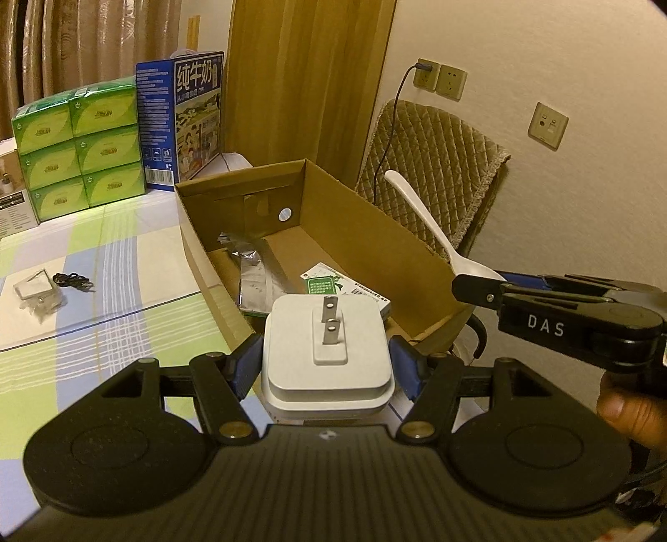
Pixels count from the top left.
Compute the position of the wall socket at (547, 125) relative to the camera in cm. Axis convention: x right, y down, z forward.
(50.0, -31.7, 52.5)
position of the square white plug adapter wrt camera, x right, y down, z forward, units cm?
(0.0, 4.1, 12.5)
